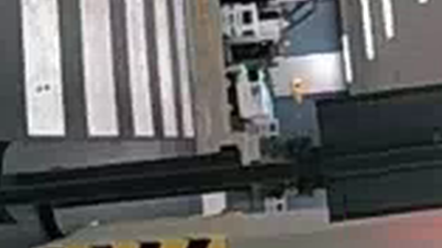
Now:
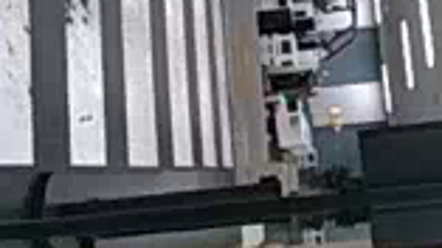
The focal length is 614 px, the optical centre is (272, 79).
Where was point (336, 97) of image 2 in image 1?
[297, 67]
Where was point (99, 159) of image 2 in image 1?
[58, 128]
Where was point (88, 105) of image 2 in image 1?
[45, 74]
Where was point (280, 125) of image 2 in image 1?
[241, 95]
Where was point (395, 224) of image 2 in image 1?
[352, 190]
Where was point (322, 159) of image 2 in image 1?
[283, 128]
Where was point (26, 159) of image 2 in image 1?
out of view
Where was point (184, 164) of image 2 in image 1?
[144, 134]
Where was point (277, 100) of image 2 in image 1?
[238, 69]
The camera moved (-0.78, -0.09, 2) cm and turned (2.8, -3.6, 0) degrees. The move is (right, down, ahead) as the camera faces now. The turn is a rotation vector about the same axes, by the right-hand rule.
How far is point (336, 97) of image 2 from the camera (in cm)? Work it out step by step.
In image 1: (297, 67)
Lens distortion: small
Corrected for the turn = (297, 67) rotated by (-2.8, 3.6, 0) degrees = (336, 97)
Disparity in x = 336 − 336 = 0 px, too small to triangulate
Depth by eye ≈ 717.3 cm
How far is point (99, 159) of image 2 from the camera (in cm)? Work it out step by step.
In image 1: (58, 128)
Lens distortion: small
Corrected for the turn = (58, 128) rotated by (-2.8, 3.6, 0) degrees = (99, 157)
Disparity in y = 157 − 159 = -2 px, too small to triangulate
Depth by eye ≈ 304.7 cm
